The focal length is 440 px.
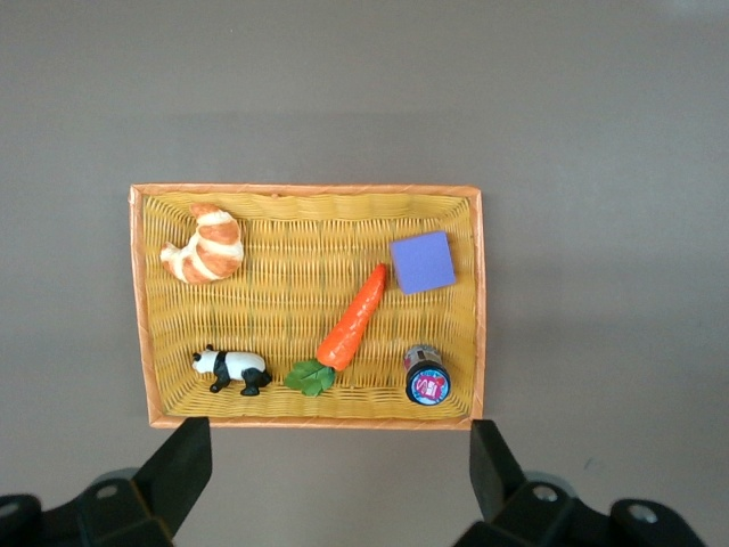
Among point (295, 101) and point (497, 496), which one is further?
point (295, 101)

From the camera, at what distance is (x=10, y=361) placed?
1.872 ft

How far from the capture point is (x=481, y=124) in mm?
543

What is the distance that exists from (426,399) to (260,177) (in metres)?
0.332

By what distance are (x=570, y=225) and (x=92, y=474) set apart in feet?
2.333

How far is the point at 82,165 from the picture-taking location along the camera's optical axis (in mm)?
545

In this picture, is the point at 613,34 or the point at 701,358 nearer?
the point at 613,34

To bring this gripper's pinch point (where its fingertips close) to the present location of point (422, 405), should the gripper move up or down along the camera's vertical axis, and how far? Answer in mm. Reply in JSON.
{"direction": "down", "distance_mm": 78}

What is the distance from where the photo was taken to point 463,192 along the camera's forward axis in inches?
19.20

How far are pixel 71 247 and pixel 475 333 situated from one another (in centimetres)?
51.2

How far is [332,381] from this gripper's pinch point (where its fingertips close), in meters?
0.386

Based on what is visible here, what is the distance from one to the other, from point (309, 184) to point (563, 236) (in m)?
0.328

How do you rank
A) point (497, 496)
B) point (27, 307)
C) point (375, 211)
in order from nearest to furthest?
1. point (497, 496)
2. point (375, 211)
3. point (27, 307)

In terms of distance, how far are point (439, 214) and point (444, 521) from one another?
41.7 centimetres

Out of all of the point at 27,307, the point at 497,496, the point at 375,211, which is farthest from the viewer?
the point at 27,307

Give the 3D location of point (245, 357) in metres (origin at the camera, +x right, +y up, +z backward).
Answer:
(-0.152, -0.097, -0.545)

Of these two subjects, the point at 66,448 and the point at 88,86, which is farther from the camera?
the point at 66,448

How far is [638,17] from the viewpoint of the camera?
1.743ft

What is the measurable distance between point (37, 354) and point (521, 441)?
649 millimetres

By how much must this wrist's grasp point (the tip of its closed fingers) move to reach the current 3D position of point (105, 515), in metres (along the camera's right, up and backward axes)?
(-0.049, 0.009, 0.066)

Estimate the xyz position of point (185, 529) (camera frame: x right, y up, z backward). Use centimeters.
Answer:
(-25.2, -34.5, -60.2)

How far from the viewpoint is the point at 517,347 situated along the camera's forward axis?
57.5cm

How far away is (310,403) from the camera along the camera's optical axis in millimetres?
543

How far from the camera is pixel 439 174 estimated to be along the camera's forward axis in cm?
55.0

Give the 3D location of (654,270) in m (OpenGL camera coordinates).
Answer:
(0.370, 0.010, -0.566)

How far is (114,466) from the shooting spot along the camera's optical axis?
0.589 meters

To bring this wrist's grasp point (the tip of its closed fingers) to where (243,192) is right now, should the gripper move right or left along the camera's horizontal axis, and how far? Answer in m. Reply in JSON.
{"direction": "left", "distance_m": 0.129}
